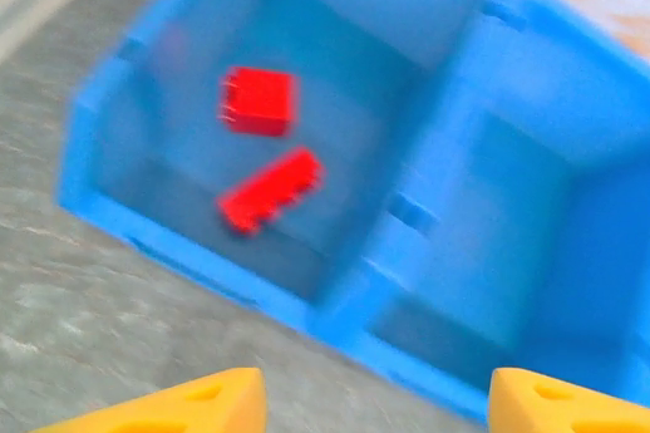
Query: In this picture, how far from the camera is the red lego at (277, 185)?
Result: approx. 11.7 inches
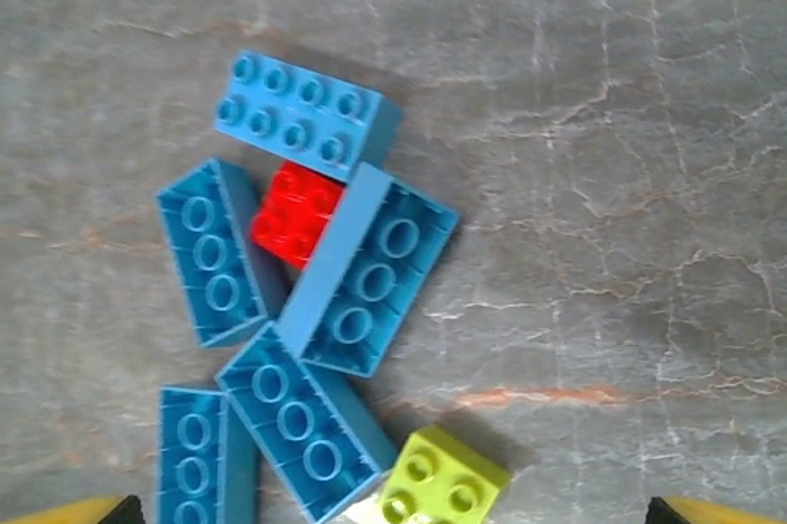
Query: In this picture, how far from the camera is the yellow-green lego at (440, 492)?
Result: approx. 7.3 inches
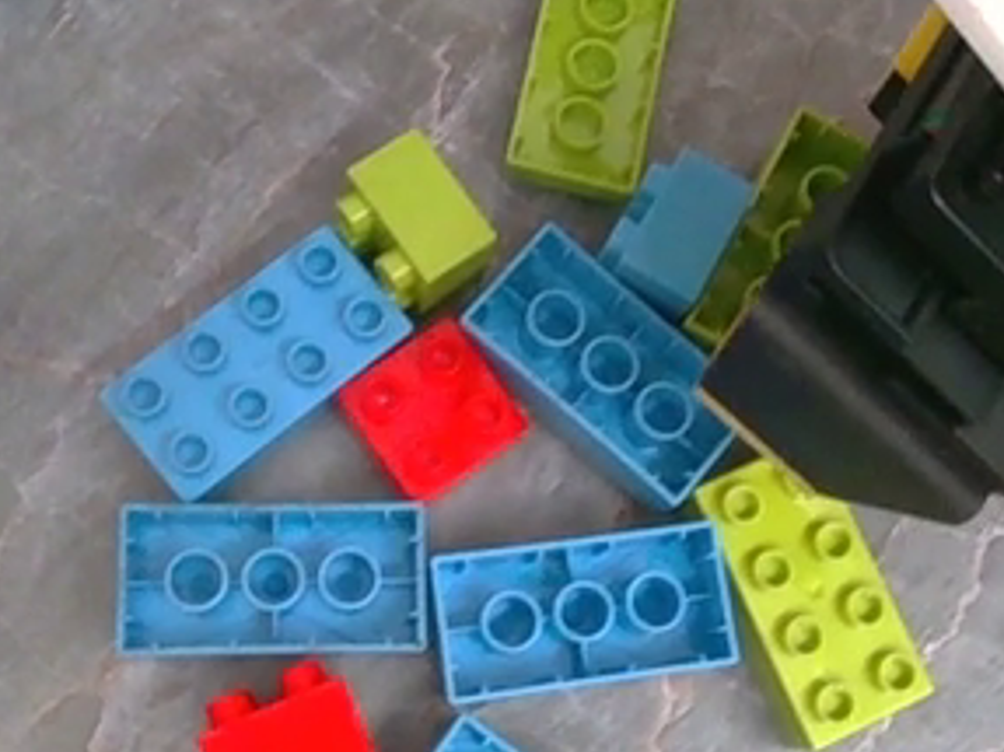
Query: In this picture, how far from the camera is the light blue lego at (306, 327)?
Result: approx. 12.0 inches
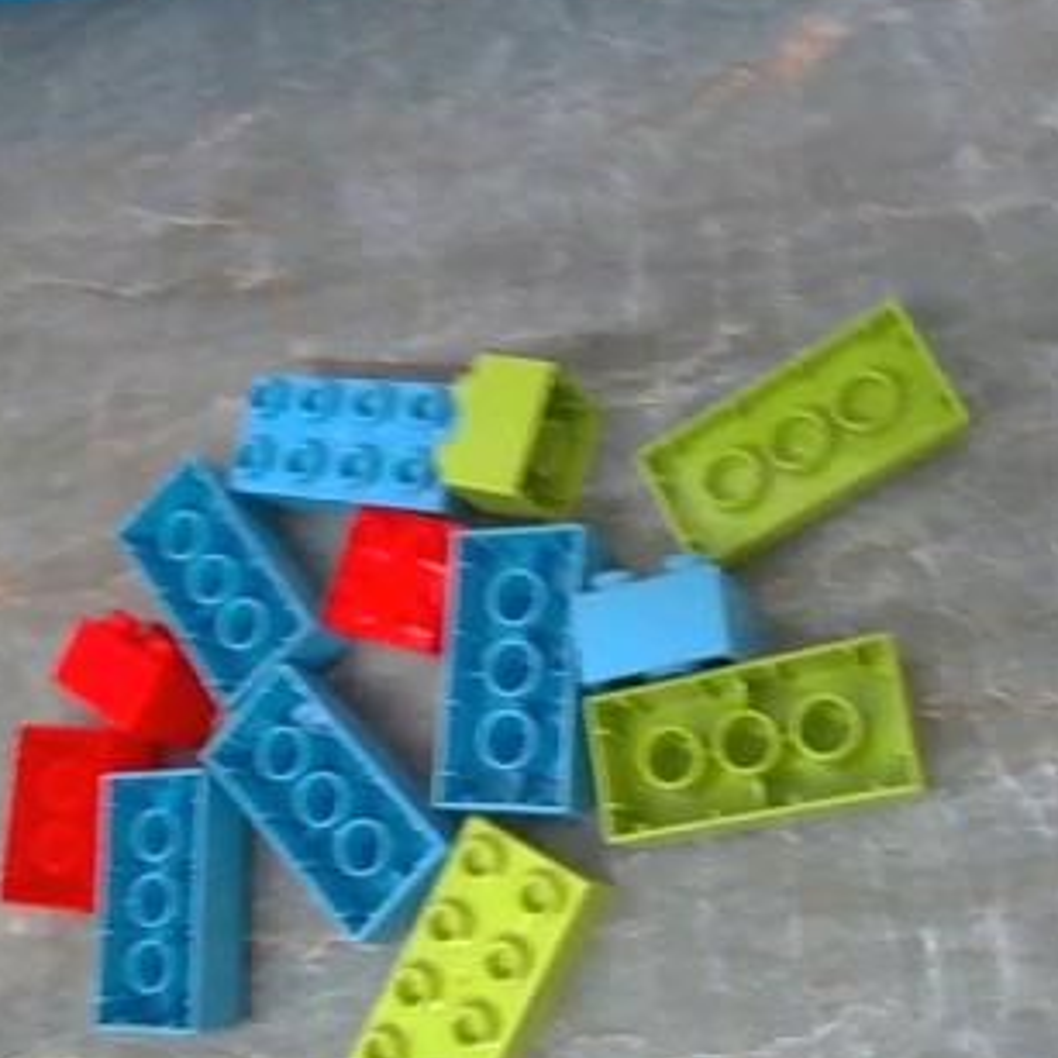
Query: In this picture, how far from the camera is the yellow-green lego at (491, 956)?
Result: approx. 11.4 inches
